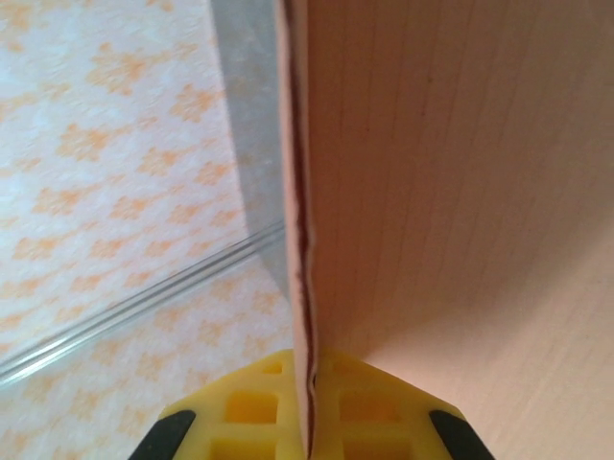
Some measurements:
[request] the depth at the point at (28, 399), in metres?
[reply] ~0.669 m
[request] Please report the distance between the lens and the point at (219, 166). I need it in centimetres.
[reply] ~55.1 cm
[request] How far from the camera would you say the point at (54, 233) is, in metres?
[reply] ~0.479 m
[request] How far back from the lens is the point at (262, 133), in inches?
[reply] ~15.0 in
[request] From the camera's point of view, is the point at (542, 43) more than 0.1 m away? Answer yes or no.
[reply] no
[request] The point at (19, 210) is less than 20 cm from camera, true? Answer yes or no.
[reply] no
